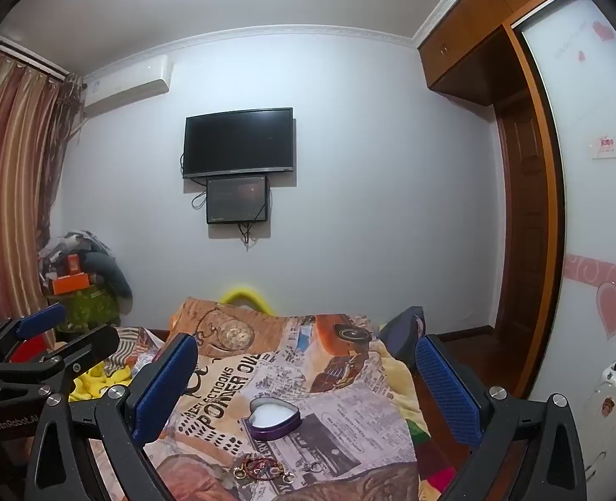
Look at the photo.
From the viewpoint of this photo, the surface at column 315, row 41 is 1528 mm away.
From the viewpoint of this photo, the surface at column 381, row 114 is 1619 mm away.
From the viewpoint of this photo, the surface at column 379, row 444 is 342 mm away.
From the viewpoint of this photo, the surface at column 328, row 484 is 253 mm away.
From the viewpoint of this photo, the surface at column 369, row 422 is 404 mm away.
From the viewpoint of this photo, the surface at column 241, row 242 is 1647 mm away.
